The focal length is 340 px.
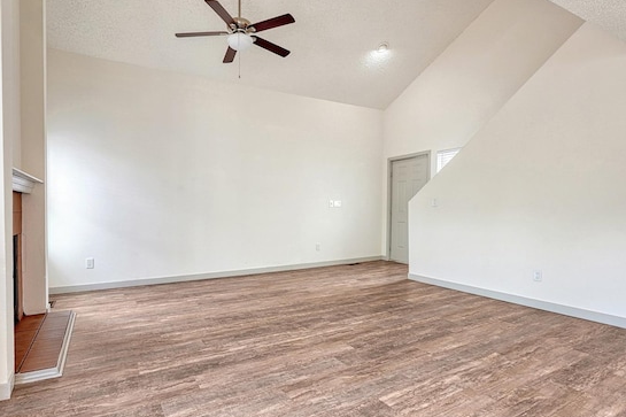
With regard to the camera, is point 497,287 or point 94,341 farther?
point 497,287

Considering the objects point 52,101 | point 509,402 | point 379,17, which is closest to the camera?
point 509,402

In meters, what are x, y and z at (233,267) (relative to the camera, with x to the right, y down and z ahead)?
(-1.26, 0.92, 5.32)

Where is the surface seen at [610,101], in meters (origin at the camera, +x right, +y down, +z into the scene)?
(2.85, -1.03, 3.39)

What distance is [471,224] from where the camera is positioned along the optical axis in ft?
14.9

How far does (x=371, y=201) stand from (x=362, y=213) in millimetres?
323

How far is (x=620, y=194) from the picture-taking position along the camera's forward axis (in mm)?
3343

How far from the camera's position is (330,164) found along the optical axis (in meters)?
6.30

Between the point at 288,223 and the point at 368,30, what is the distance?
10.6 feet

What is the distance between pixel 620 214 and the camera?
3349mm

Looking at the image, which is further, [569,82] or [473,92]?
[473,92]

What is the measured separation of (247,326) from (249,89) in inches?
150

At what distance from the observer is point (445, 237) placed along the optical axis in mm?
4860

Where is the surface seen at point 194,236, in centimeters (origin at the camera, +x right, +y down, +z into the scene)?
(-177, 41, 499)

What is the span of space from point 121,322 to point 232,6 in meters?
3.77

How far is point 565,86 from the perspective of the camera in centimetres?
369

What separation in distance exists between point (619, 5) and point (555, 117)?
1436mm

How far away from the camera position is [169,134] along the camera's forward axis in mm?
4746

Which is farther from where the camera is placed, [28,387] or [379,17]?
[379,17]

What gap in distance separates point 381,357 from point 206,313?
1.89 metres

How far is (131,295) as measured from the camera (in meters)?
4.13

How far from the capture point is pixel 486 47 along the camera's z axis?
5.34 metres

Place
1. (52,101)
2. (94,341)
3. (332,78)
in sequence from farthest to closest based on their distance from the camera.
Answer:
(332,78) → (52,101) → (94,341)
